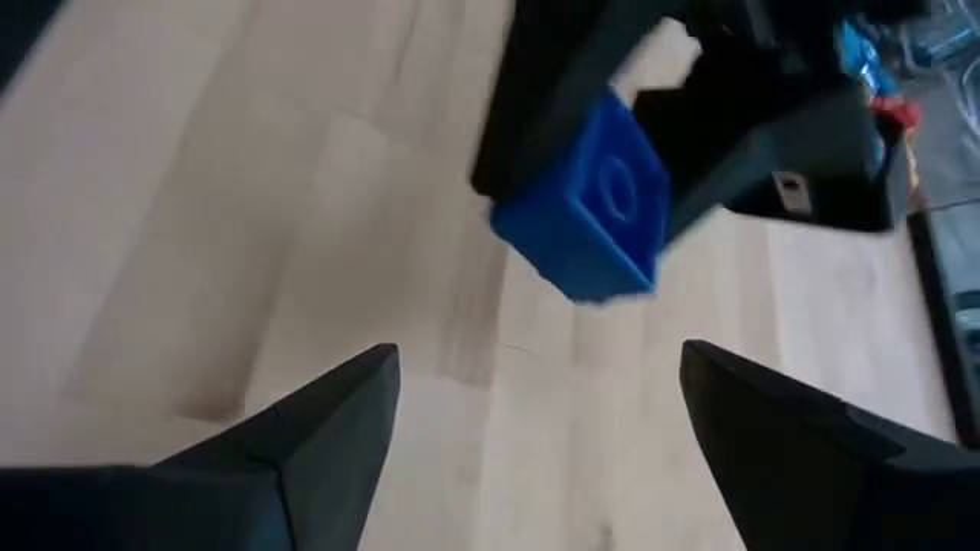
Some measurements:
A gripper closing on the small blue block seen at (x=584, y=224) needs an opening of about 1.4 in.
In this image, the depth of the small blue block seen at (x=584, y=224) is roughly 3.4 in.
